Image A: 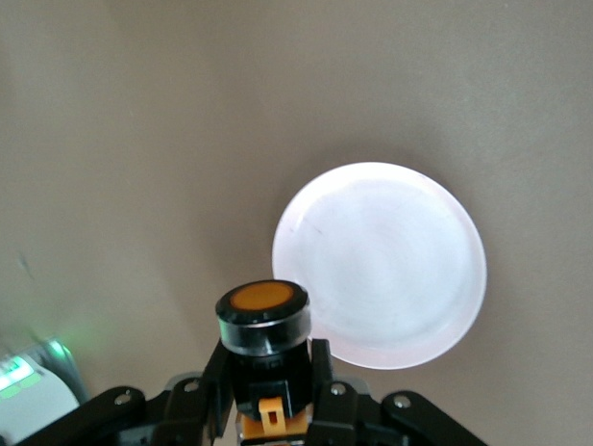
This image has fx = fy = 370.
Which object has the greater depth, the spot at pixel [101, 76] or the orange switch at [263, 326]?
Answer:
the spot at pixel [101, 76]
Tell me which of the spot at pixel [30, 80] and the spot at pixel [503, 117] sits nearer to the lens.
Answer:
the spot at pixel [503, 117]
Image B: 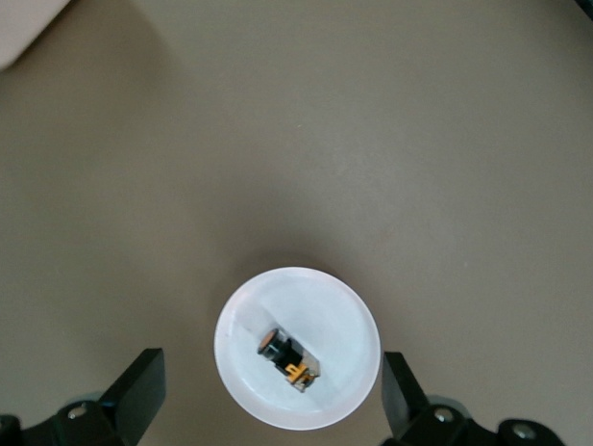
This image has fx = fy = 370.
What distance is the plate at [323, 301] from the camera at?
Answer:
around 0.42 meters
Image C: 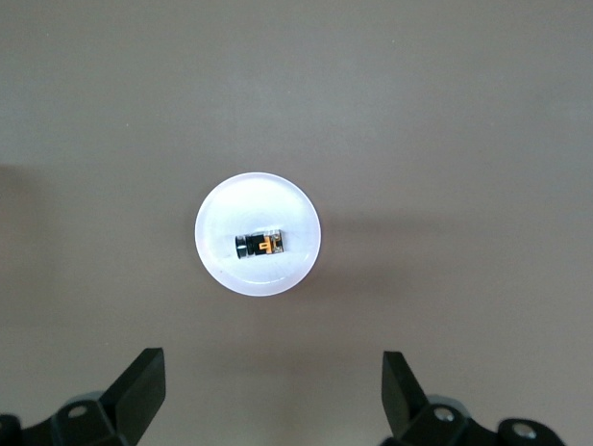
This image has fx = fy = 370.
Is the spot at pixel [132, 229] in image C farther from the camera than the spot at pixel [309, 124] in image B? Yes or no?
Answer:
yes
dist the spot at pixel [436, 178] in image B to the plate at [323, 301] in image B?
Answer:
around 0.18 meters
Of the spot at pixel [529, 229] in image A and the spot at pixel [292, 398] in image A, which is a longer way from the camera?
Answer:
the spot at pixel [529, 229] in image A
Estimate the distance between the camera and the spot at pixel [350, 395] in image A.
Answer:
around 0.11 meters
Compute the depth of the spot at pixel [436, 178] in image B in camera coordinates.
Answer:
around 0.40 meters
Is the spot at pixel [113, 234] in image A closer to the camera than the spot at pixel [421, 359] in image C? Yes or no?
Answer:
yes
